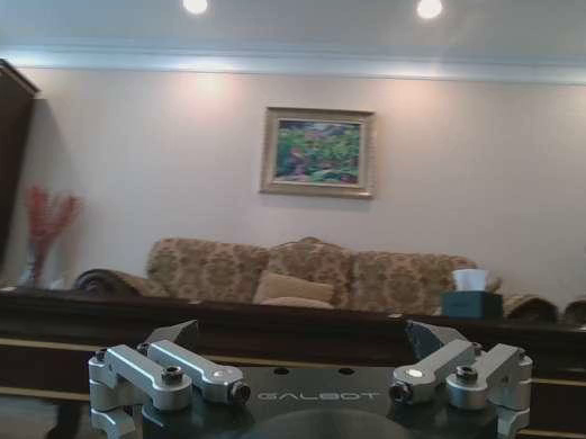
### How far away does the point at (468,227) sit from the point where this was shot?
3.04 m.

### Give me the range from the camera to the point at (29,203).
2.94 m.

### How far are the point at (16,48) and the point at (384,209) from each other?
3.19 m.

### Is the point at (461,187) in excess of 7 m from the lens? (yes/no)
No.

